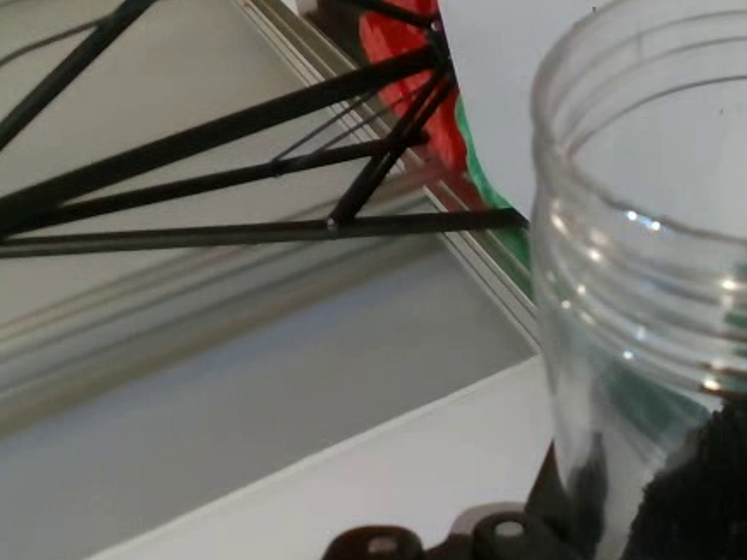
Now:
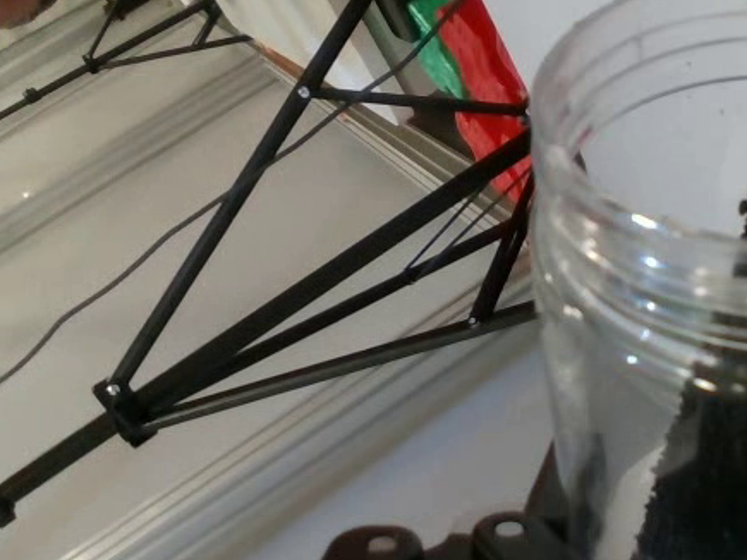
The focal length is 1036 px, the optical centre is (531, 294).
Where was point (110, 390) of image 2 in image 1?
out of view
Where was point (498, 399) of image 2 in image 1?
[338, 315]
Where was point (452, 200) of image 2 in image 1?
[329, 100]
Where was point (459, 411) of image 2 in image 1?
[295, 318]
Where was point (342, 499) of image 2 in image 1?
[151, 381]
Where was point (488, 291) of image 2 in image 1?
[350, 196]
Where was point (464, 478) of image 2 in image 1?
[284, 385]
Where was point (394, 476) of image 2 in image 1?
[211, 369]
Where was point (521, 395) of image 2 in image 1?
[362, 316]
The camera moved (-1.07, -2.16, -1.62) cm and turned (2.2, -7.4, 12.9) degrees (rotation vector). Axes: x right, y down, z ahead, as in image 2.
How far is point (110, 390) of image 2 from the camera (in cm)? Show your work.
In image 1: out of view, so can't triangulate
Depth ≈ 84.9 cm
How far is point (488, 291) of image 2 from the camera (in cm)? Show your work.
In image 1: (350, 196)
Lens distortion: small
Without the rotation = (350, 196) rotated by (-2.2, 7.4, -12.9) degrees = (472, 264)
Disparity in y = 264 − 291 = -27 px
Pixels from centre = 264 − 294 = -30 px
Depth = (focal length × move down − pixels from centre × move ahead) ÷ disparity = (1036 × (-2.16) − (-30) × (-1.62)) ÷ (-27) = (-2237.76 − 48.6) ÷ (-27) = -2286.36 ÷ (-27) = 84.7 cm
